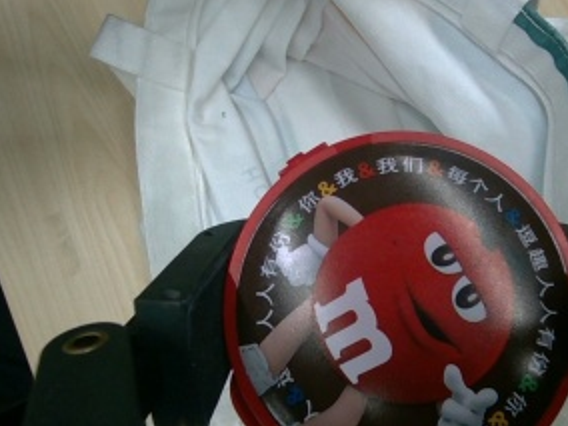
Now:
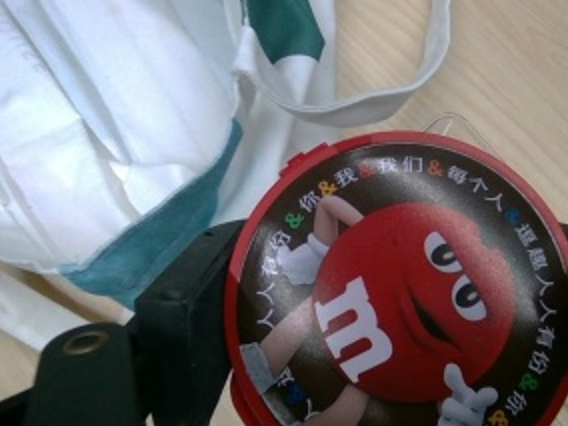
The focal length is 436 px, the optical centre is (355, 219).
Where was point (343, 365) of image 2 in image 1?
moved
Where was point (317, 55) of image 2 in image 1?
out of view
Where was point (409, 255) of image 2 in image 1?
moved
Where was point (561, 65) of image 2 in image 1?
out of view
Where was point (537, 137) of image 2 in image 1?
out of view
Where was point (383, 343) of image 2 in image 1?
moved
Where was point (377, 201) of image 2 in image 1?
moved
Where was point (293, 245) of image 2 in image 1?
moved
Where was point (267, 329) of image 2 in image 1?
moved
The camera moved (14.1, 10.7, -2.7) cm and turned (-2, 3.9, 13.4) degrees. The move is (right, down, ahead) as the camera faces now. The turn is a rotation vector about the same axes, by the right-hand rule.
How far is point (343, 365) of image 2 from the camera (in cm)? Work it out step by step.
In image 1: it moved, so can't triangulate
Estimated depth ≈ 7.3 cm
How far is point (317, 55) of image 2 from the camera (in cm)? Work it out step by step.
In image 1: out of view, so can't triangulate
Estimated depth ≈ 22.6 cm
